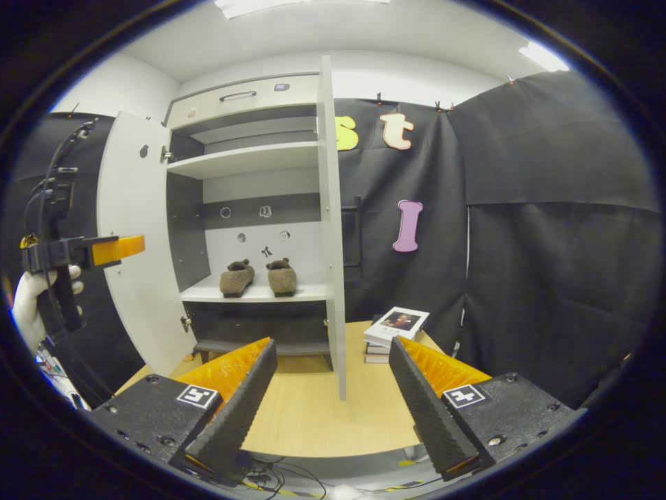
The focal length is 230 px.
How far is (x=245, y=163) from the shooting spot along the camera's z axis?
61.4cm

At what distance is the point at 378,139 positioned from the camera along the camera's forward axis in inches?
39.72

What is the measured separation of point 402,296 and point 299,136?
0.996m

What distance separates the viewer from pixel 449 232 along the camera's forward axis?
1045mm

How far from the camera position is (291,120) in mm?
596

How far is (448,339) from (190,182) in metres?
1.632

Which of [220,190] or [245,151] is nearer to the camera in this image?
[245,151]

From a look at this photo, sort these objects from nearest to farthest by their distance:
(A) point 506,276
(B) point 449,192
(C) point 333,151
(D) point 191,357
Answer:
1. (C) point 333,151
2. (D) point 191,357
3. (A) point 506,276
4. (B) point 449,192

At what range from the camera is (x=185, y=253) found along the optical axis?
0.620 metres

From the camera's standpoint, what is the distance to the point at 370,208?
3.504 ft

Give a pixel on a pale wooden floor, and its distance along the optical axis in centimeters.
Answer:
[309, 410], 46.5 centimeters

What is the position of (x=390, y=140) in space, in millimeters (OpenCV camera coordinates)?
(307, -656, 1008)

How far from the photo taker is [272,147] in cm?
50.4

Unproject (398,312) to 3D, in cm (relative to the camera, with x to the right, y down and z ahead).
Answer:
(27.7, 29.8, 86.7)

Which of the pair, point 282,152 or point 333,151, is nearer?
point 333,151

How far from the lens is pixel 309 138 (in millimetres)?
718

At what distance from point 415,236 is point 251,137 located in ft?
3.000

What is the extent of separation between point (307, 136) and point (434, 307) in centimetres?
115.9
